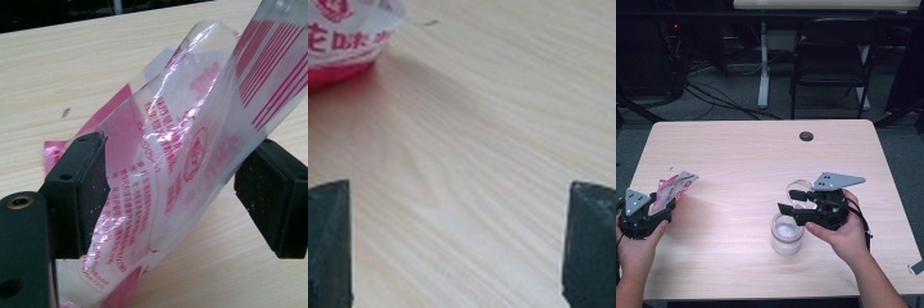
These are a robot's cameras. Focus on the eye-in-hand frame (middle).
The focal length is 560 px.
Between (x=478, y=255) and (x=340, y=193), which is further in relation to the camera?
(x=478, y=255)

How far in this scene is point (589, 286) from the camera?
93mm

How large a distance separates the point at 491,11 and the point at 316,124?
7.99 inches

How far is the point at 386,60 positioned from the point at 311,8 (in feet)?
0.42

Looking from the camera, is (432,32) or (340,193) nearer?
(340,193)

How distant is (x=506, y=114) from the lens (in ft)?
1.35

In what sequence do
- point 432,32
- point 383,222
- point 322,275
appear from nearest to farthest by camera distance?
point 322,275 → point 383,222 → point 432,32

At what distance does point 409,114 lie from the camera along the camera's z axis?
42.5cm

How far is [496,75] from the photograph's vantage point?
451 millimetres

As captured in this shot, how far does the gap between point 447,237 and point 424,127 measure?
10.7 cm

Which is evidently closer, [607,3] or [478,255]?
[478,255]

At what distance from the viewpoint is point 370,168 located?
1.259 ft

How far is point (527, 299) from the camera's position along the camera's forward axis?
0.29 m

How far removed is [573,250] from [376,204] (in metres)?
0.27

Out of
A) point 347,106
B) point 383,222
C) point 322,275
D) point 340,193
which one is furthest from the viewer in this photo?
point 347,106

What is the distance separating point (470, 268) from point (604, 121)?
15.1cm

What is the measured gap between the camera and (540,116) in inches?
16.02

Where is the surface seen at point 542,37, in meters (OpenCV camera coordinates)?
(0.067, -0.098, 0.487)

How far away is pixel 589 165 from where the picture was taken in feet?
1.20

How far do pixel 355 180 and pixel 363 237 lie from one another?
5.2cm

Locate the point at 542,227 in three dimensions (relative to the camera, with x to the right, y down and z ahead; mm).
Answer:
(47, 43, 330)

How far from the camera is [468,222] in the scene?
33.9cm

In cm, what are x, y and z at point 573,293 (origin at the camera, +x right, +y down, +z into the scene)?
(2.0, 2.5, 10.1)
